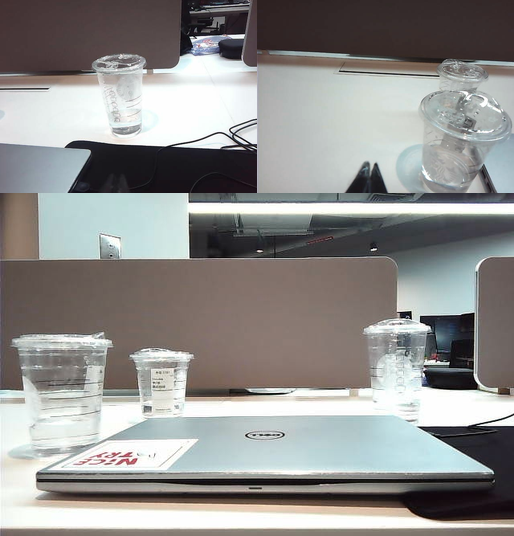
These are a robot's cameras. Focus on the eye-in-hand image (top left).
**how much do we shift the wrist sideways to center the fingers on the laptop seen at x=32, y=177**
From here, 14 cm left.

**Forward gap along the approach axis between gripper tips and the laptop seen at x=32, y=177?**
Looks like 13 cm.

